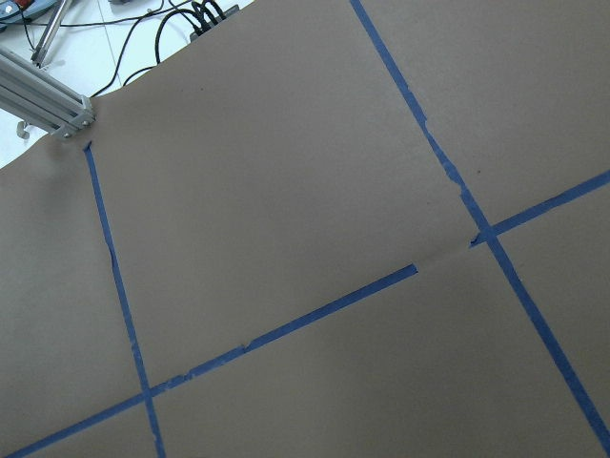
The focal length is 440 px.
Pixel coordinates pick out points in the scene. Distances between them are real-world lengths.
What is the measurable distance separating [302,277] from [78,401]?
311mm

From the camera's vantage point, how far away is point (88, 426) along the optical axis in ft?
1.654

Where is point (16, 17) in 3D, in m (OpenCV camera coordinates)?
(-0.575, -0.417, 0.869)

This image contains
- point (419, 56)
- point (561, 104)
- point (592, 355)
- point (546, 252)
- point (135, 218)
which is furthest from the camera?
point (135, 218)

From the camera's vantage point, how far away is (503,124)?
0.423 meters

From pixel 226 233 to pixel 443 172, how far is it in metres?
0.244

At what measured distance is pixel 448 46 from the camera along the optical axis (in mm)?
463

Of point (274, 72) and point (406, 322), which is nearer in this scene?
point (406, 322)

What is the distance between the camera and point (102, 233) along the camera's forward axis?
566 mm

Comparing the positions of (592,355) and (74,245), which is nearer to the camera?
(592,355)

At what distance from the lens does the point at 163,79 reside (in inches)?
23.31

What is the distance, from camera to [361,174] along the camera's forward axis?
46.2cm

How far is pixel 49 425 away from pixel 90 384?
0.074 metres

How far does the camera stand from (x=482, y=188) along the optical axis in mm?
416

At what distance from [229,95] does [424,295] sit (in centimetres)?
33.5

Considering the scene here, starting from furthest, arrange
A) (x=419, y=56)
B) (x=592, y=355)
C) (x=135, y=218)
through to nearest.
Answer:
(x=135, y=218)
(x=419, y=56)
(x=592, y=355)

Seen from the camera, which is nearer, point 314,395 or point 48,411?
point 314,395

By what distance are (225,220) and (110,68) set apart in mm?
466

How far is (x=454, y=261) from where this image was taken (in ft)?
1.342

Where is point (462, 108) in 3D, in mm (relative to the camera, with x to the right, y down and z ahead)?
(157, -119, 441)

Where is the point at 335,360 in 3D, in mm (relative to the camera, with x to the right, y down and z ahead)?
(28, 128, 425)

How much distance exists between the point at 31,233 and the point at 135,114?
0.220 meters

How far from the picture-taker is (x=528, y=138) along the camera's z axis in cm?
41.3
